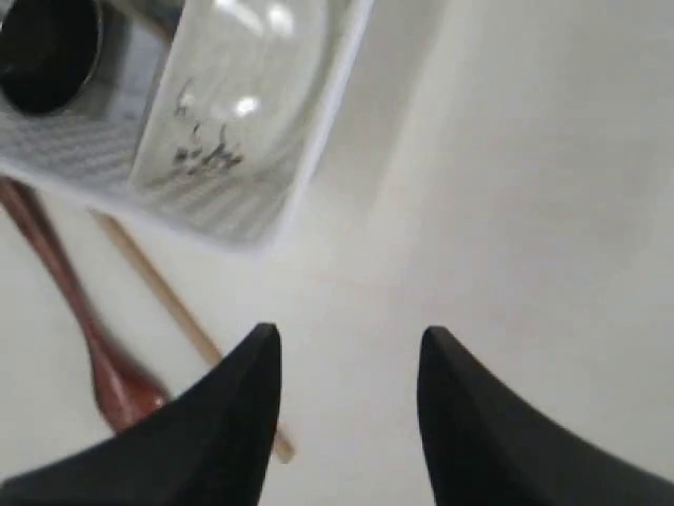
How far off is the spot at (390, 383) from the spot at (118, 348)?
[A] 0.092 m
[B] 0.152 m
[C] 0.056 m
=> [B]
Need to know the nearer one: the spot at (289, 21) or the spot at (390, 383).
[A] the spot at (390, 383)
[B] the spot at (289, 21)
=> [B]
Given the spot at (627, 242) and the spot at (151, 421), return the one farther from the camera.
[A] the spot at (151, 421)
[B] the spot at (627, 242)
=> [B]
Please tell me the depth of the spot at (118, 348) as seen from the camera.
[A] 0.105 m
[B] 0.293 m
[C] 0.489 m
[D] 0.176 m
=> [B]
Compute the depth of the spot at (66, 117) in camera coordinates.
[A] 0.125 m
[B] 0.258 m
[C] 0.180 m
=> [B]
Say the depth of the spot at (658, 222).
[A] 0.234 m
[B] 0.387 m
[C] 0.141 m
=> [A]
